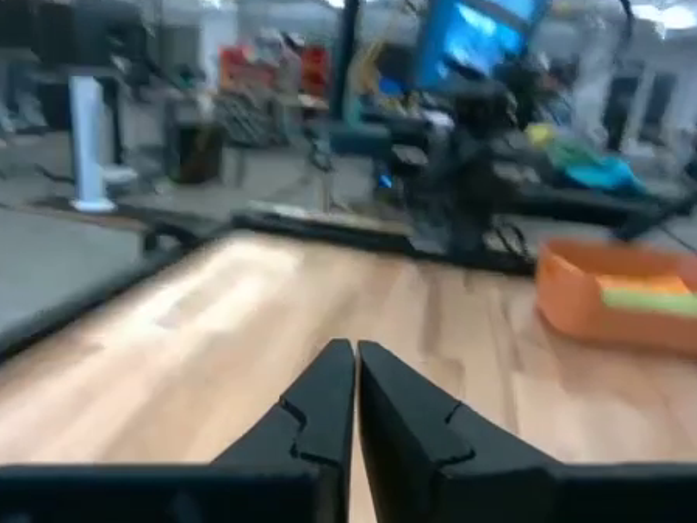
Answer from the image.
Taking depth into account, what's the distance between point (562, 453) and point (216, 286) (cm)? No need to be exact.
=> 33
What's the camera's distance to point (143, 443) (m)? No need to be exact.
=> 0.29
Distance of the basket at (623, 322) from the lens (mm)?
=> 475
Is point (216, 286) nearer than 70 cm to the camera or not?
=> yes
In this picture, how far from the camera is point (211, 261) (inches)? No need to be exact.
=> 21
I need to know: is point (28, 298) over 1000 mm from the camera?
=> yes
